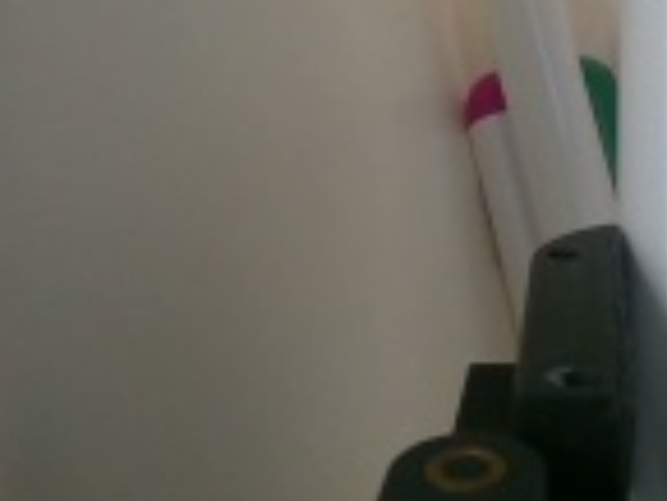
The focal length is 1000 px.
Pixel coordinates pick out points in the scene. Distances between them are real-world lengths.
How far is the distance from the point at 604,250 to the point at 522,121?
0.088m

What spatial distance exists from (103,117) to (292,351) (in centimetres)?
3.3

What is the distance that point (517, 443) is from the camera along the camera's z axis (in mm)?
73

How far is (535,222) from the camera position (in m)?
0.182

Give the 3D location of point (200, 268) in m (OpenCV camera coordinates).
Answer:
(-0.011, 0.002, 0.096)

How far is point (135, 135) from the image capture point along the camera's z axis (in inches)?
3.59

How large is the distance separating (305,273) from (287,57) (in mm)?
26

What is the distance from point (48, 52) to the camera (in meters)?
0.084

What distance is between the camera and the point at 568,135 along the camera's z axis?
0.581 feet

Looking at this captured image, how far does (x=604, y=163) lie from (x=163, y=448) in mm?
116

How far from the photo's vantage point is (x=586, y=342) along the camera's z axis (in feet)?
0.261

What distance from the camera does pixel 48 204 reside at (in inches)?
3.15

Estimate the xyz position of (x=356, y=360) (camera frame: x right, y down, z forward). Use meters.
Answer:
(0.003, 0.012, 0.111)

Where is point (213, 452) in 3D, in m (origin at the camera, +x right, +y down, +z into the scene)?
(-0.010, 0.018, 0.092)

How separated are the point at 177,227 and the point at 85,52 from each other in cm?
1.6

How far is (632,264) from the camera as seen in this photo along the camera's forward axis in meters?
0.100

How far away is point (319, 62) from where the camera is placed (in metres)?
0.129
